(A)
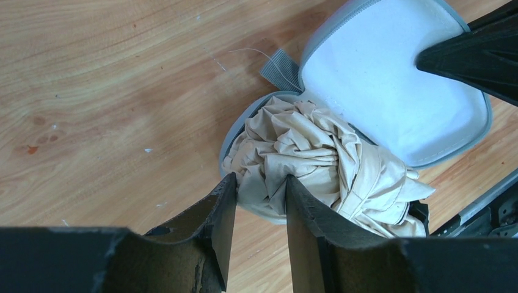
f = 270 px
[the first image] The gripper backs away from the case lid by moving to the left.
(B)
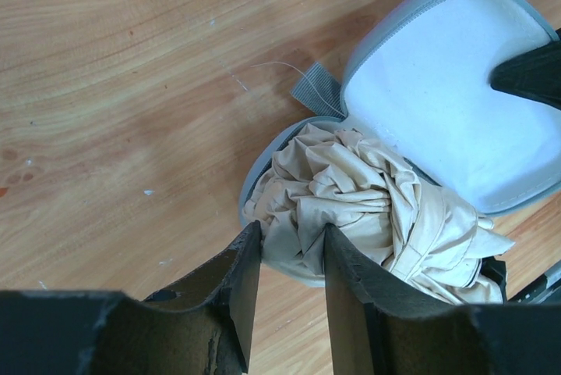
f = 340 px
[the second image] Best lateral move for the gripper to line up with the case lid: right.
